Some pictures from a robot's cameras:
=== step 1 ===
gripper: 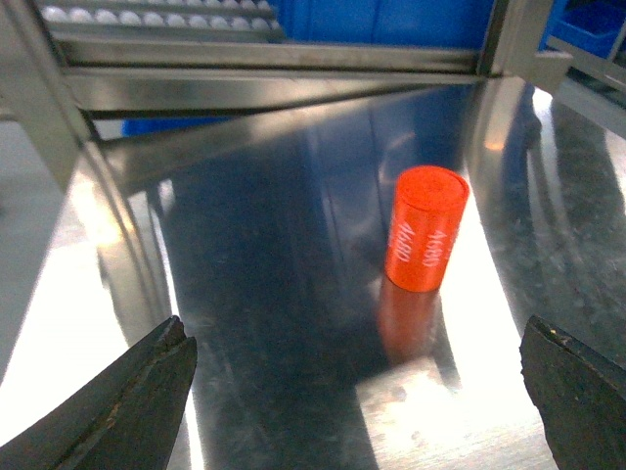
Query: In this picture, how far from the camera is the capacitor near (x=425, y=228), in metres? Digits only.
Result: 0.25
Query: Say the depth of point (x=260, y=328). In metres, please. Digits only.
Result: 0.28
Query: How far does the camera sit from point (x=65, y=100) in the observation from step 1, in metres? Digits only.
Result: 0.45
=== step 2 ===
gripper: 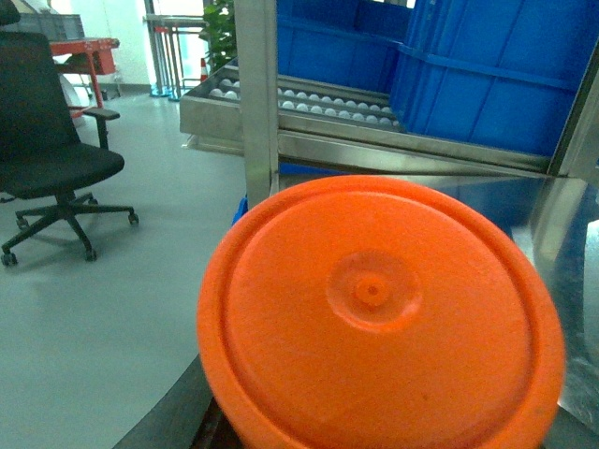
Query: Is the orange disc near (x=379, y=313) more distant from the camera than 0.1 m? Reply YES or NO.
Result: NO
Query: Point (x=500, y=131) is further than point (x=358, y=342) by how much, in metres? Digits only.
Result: 0.73
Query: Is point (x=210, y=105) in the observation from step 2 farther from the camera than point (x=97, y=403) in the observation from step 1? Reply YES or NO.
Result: YES
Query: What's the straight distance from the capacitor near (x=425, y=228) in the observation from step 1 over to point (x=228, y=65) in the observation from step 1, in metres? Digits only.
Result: 0.40
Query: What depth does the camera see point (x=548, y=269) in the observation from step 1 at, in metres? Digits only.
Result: 0.31
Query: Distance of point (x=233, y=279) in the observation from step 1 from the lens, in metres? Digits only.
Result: 0.31
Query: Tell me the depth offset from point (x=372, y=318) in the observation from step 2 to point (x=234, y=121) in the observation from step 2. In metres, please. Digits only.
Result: 0.66
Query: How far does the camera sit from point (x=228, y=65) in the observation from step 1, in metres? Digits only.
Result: 0.52
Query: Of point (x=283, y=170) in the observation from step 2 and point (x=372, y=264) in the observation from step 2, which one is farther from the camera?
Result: point (x=283, y=170) in the observation from step 2
